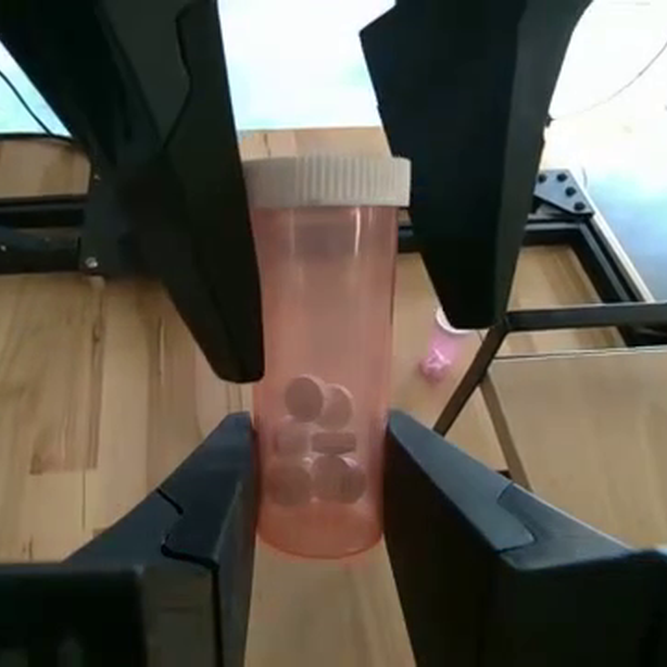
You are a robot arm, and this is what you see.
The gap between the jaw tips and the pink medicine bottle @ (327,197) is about 1.7 inches.
